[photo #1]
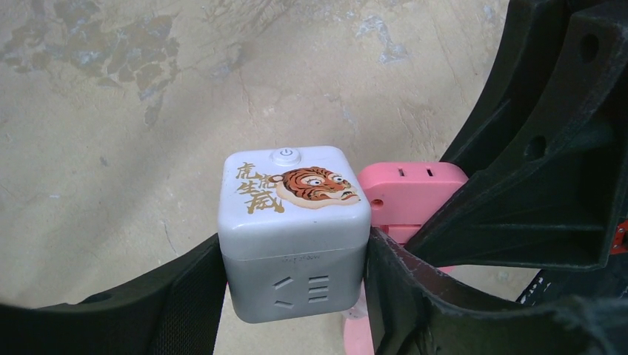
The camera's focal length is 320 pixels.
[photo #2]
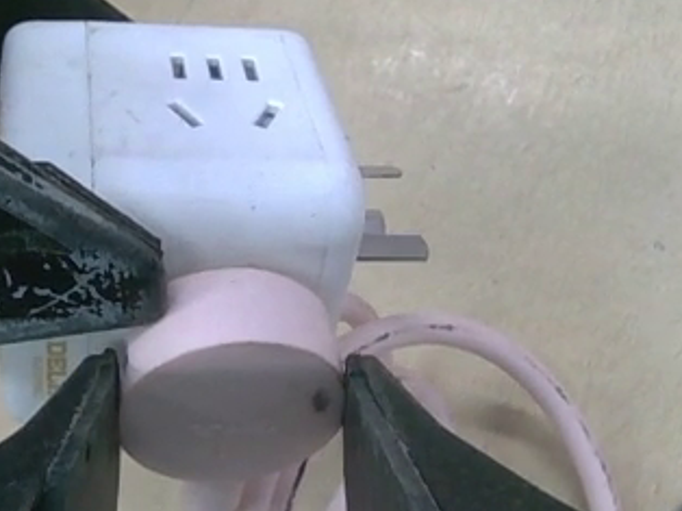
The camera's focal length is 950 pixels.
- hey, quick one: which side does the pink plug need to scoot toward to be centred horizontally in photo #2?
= right
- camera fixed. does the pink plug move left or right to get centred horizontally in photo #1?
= left
